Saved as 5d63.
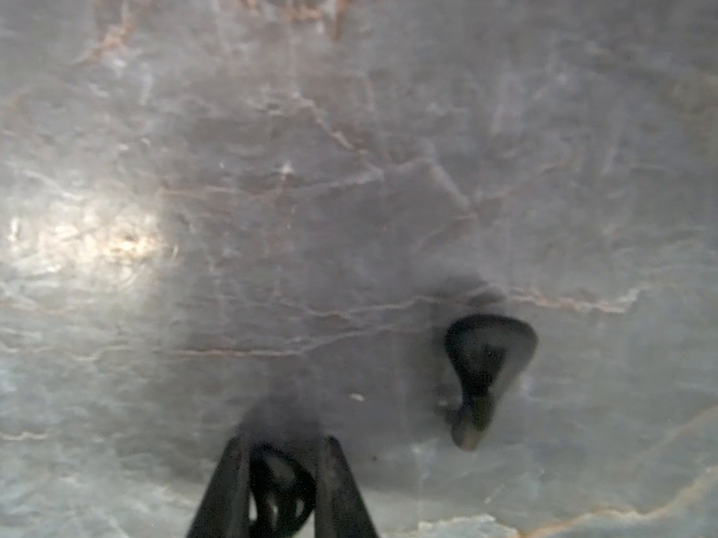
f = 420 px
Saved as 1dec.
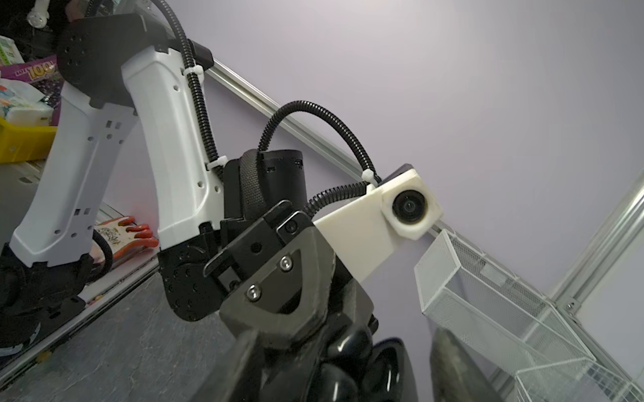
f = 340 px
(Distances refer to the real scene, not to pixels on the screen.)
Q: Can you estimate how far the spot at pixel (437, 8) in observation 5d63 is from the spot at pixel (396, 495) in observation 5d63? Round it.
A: I'd say 10 cm.
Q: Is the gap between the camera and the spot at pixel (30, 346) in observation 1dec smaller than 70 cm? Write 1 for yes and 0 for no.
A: 1
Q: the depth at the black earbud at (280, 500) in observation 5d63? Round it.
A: Approximately 10 cm.
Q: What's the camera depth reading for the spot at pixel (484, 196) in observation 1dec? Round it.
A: That's 66 cm.
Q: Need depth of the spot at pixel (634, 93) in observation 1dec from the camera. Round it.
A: 59 cm, roughly.
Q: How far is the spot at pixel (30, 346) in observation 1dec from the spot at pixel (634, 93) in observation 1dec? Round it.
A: Approximately 104 cm.
